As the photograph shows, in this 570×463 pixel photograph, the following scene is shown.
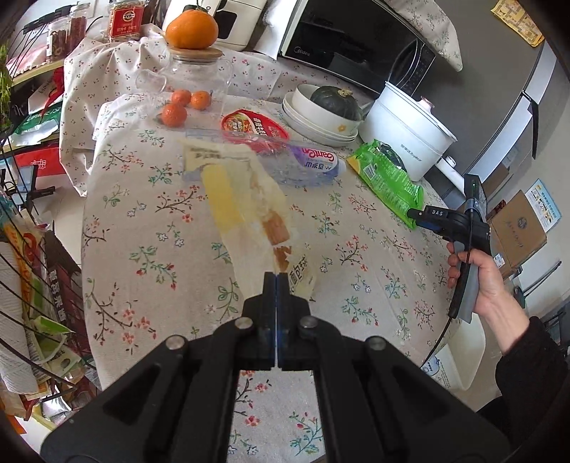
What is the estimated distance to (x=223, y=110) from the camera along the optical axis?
37.4cm

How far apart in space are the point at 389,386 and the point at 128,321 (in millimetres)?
179

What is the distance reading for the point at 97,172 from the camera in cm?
20.1

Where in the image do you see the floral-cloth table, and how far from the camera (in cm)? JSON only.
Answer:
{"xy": [149, 228], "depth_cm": 19.2}

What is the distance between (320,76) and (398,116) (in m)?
0.230

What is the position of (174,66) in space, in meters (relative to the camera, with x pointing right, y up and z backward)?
(-0.149, 0.232, -0.235)

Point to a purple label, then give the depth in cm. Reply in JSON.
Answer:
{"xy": [306, 165], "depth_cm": 26.5}

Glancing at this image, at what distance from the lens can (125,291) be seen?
14.8cm

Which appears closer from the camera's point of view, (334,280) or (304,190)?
(334,280)

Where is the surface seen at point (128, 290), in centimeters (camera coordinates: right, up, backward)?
(-12.5, -5.7, -15.0)

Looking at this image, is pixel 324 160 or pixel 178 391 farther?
pixel 324 160

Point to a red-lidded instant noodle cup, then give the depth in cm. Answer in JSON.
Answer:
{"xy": [255, 126], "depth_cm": 35.4}

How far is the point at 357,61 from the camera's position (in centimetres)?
42.4

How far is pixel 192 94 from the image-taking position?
33.4 cm

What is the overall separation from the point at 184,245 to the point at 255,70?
1.454 ft

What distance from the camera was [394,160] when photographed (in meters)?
0.391

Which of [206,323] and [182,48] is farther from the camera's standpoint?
[182,48]

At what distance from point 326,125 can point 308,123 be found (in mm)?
33

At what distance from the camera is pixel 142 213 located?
197 millimetres

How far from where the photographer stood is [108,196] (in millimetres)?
190
